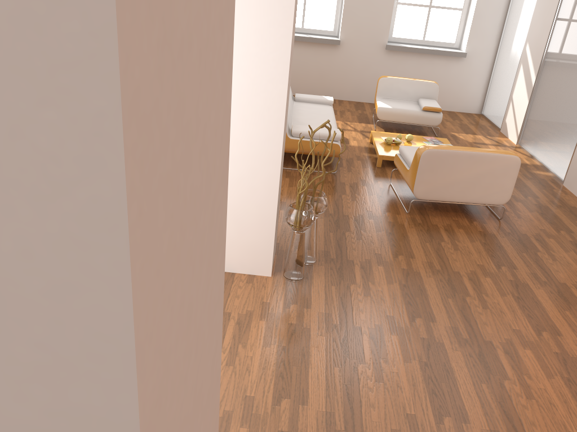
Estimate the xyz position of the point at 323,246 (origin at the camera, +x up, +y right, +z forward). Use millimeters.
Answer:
(-238, 273, 3940)

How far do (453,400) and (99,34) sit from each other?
2674mm

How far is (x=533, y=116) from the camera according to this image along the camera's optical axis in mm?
6738

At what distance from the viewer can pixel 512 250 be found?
13.6 feet

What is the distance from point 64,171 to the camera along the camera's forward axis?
1.24ft

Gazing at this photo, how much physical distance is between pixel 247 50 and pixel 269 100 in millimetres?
306

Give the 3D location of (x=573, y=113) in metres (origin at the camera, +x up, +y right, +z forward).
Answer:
(1.18, 3.27, 5.73)

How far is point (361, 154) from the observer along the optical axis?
6109 mm

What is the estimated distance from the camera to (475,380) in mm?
2722

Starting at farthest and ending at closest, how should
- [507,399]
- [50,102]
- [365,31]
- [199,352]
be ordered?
[365,31]
[507,399]
[199,352]
[50,102]

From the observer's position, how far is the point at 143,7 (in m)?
0.38

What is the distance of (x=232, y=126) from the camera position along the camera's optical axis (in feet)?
9.94

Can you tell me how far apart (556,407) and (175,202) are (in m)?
2.75

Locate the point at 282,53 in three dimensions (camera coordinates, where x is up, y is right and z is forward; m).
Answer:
(0.92, -0.03, 2.83)

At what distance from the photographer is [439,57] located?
8.42 metres

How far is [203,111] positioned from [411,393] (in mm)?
2349

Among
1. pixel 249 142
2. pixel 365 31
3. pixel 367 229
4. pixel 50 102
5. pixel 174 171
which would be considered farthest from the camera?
pixel 365 31

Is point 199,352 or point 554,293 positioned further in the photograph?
point 554,293

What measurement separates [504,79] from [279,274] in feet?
20.2

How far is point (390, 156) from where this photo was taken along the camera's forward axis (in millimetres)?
5684

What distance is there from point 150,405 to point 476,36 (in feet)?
29.4

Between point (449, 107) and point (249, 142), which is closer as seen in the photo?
point (249, 142)

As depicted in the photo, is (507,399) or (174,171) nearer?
(174,171)
